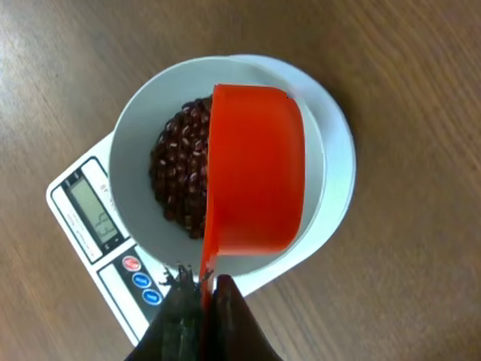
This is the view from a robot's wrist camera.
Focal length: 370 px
Q1. how far to strafe and how far to raise or lower to aim at the red scoop at <254, 169>
In cm, please. Answer in a sentence.
A1. The move is 1 centimetre to the right and 3 centimetres up.

Q2. camera to the red scoop at <254, 169> distance pls
In cm, please. Answer in a sentence.
A2. The camera is 10 centimetres from the red scoop at <254, 169>.

